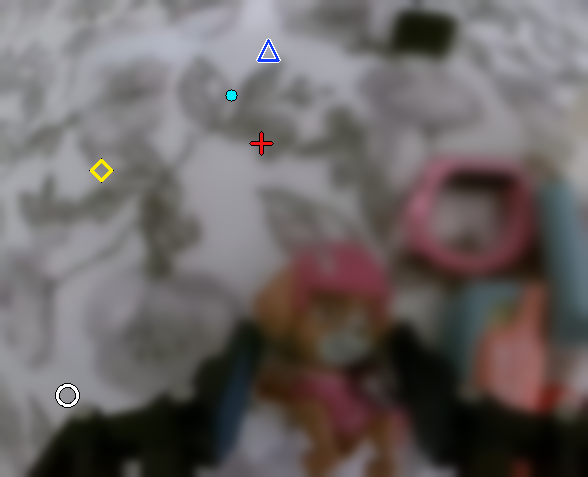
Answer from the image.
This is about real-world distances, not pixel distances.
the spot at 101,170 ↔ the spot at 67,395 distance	11 centimetres
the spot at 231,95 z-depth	15 centimetres
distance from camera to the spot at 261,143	15 centimetres
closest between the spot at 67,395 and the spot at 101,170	The spot at 67,395
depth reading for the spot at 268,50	16 centimetres
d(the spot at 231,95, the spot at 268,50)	4 centimetres
